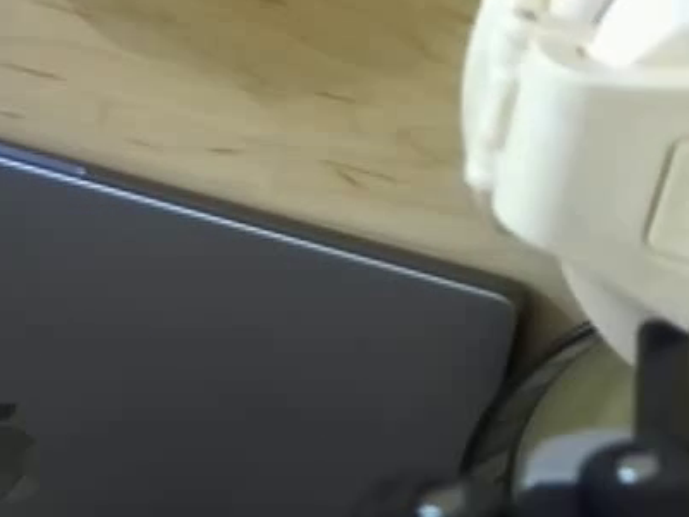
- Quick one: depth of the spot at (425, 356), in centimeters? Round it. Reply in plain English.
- About 44 cm.
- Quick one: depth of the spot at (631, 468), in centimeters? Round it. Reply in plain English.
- About 12 cm.
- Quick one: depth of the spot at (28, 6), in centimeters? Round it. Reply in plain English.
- About 44 cm.
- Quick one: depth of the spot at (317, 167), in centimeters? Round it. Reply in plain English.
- About 44 cm.
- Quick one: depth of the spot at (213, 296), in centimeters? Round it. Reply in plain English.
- About 45 cm.
